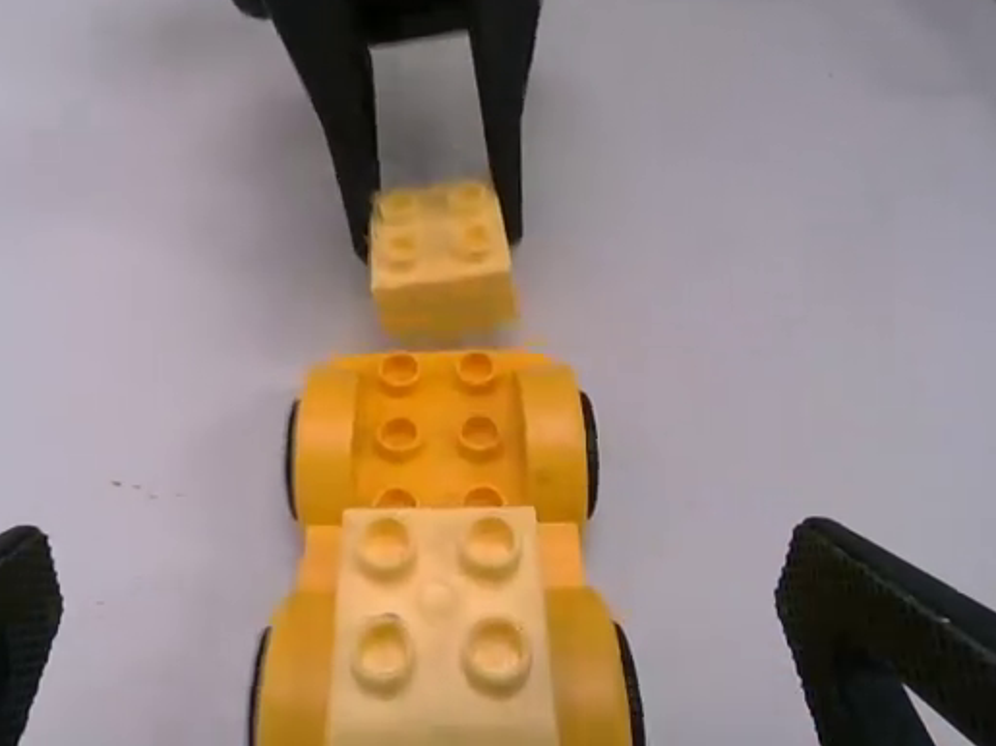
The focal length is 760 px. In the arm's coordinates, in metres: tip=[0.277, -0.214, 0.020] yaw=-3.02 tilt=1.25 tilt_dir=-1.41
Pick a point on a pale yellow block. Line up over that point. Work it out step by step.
Pale yellow block: at (439, 654)
Going straight down, the gripper lands at: (436, 630)
Offset right in the picture ≈ 0.001 m
Offset up in the picture ≈ -0.003 m
Picture right, in the arm's axes = (cos(yaw), sin(yaw)) = (cos(-3.02), sin(-3.02)) = (-0.993, -0.121)
Picture up, in the arm's axes = (-sin(yaw), cos(yaw)) = (0.121, -0.993)
Move = offset right × picture right + offset up × picture up = 0.001 × (-0.993, -0.121) + (-0.003) × (0.121, -0.993) = (-0.001, 0.003) m
Target = tip + move = (0.277, -0.214) + (-0.001, 0.003) = (0.276, -0.211) m
Distance to move = √((-0.001)² + 0.003²) = 0.003 m
Already lined up (within 0.02 m)? 0.003 < 0.02, so yes
